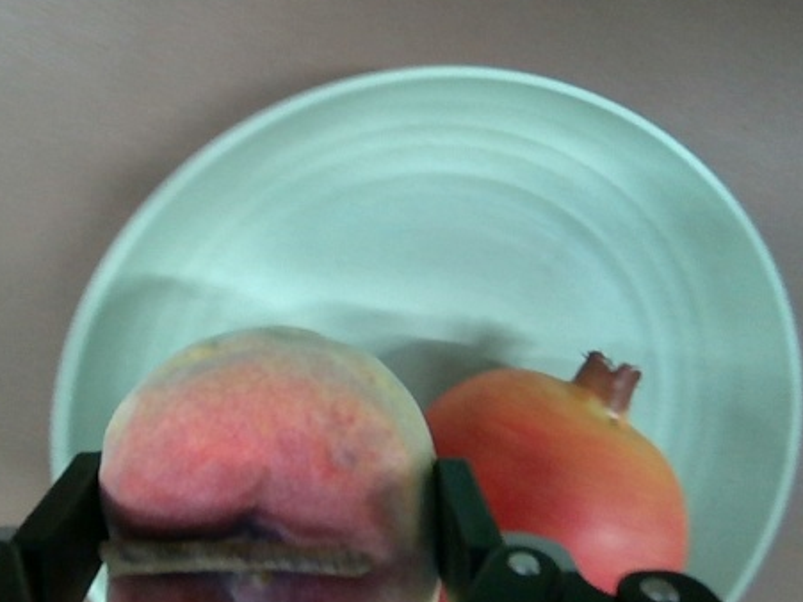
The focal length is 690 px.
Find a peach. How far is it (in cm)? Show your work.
Position in the image: (273, 433)
Edge pixels: (104, 492), (428, 492)
Size in the image = 428 - 104 = 324 px
Actual size ~ 6.3 cm
Distance = focal length * actual size / size in the image = 690 * 6.3 / 324 = 13.4 cm
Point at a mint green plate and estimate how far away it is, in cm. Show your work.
Position in the image: (451, 219)
Edge pixels: (117, 240), (800, 371)
Size in the image = sqrt((800 - 117)**2 + (371 - 240)**2) = 695 px
Actual size ~ 21.4 cm
Distance = focal length * actual size / size in the image = 690 * 21.4 / 695 = 21.2 cm
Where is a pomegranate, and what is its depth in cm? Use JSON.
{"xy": [565, 471], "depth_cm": 18.0}
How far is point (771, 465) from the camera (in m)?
0.223
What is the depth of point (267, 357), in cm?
14.2
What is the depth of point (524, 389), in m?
0.200
